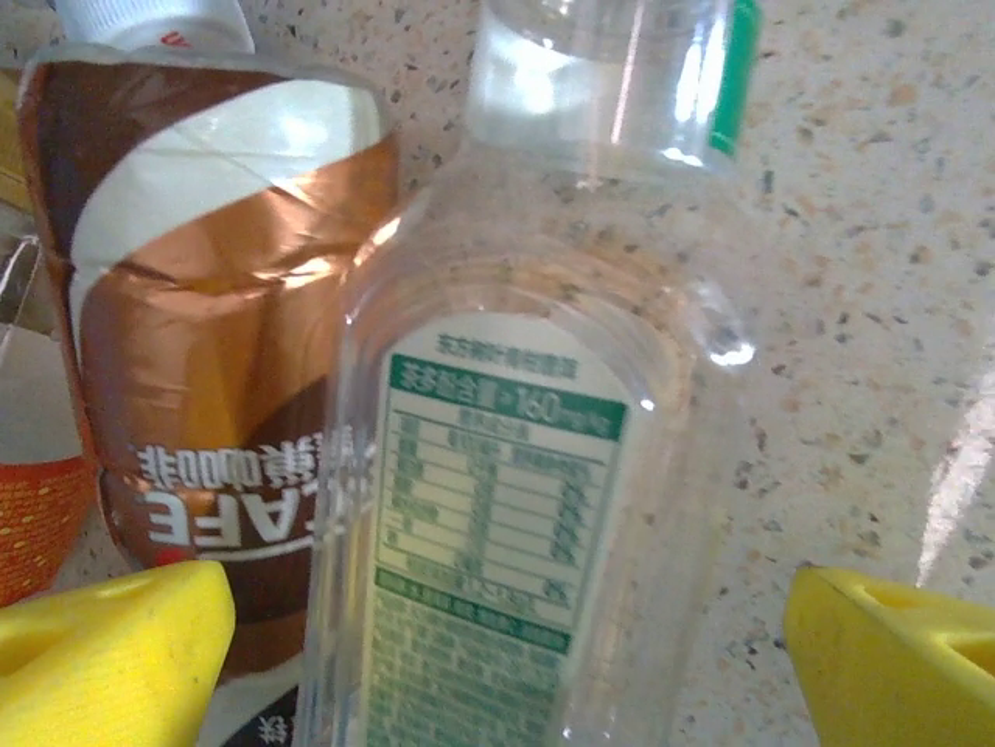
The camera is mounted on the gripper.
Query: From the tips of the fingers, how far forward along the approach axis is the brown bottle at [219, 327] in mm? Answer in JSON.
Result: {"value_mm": 11}
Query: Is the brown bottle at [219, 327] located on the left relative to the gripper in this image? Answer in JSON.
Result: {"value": true}
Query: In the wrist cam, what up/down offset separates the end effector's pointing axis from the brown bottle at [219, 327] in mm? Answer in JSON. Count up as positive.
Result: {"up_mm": 39}
